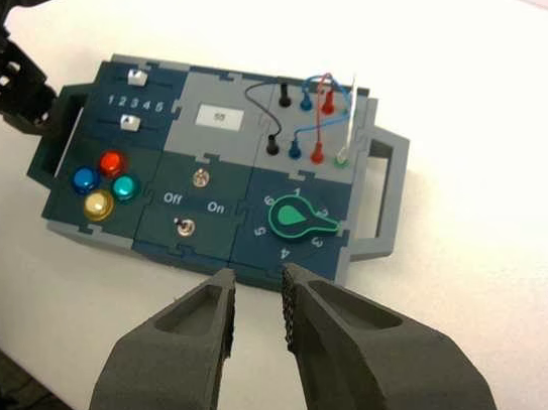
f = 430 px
Quick check: how far is the bottom switch near (186,228) from the spot at (138,208), in m? Answer in JSON. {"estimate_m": 0.057}
How far off is the bottom switch near (186,228) from whoever took this picture, in m? Answer in JSON. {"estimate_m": 0.418}
Less than 0.7 m from the camera: is that where the spot at (425,285) is? Answer in JSON. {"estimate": true}
